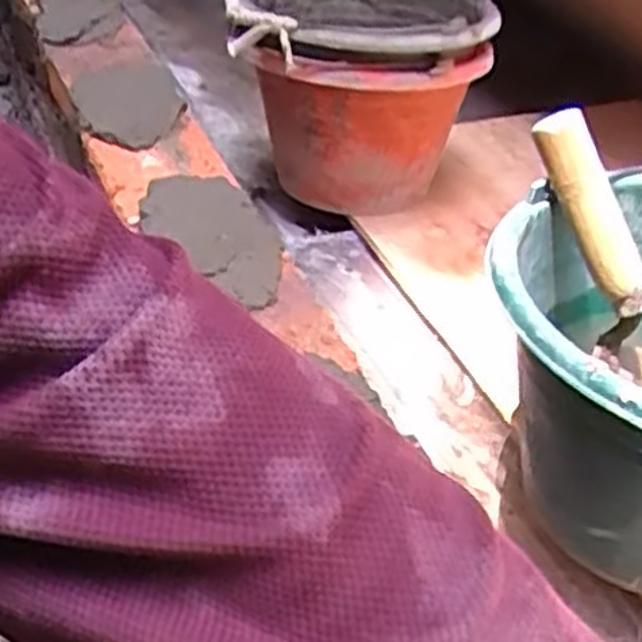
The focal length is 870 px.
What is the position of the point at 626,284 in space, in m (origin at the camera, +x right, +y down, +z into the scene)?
(0.184, -0.022, 0.521)

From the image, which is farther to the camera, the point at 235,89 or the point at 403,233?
the point at 235,89

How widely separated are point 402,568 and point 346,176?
63.6 centimetres

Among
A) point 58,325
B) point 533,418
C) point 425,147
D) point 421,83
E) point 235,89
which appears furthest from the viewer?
point 235,89

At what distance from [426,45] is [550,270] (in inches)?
10.10

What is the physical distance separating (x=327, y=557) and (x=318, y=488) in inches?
0.62

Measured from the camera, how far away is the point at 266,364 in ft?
0.706

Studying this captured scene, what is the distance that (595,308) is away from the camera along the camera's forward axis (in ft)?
1.969

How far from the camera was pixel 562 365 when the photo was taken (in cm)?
41.6

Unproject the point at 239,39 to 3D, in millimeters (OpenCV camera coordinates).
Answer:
(-68, -235, 729)

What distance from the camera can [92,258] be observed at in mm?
206

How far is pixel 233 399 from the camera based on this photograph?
206mm

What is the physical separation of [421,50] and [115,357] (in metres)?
0.579

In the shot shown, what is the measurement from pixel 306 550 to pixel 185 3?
1.241 meters

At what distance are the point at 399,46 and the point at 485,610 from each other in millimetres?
579

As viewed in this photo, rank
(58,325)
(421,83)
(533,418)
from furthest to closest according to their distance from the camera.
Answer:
(421,83) → (533,418) → (58,325)

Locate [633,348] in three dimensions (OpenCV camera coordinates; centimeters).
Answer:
(20.9, 1.8, 57.8)

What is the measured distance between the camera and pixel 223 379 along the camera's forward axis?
206mm

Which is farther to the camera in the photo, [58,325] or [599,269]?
[599,269]

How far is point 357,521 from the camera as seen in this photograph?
201mm

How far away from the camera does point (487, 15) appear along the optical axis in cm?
75.6

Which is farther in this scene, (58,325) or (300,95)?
(300,95)

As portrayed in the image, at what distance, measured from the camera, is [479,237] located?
2.733 ft
